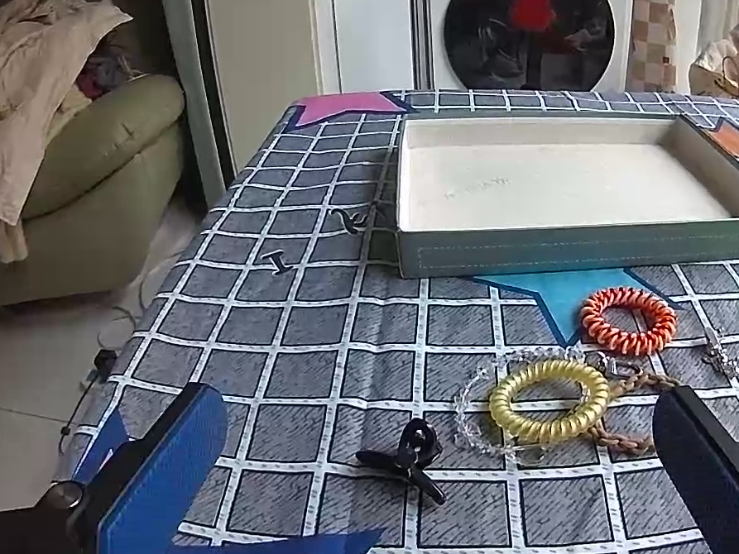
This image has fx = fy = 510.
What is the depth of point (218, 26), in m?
1.04
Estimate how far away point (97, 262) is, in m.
0.94
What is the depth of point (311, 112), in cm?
60.1
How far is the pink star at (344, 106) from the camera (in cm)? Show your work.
Physical size ≈ 13.0 cm
Edge pixels: (294, 114), (397, 99)
Size in the image = √((397 − 294)² + (114 − 99)²) = 104 px
Depth = focal length × physical size ÷ size in the image = 510 × 13.0 ÷ 104 = 63.8 cm
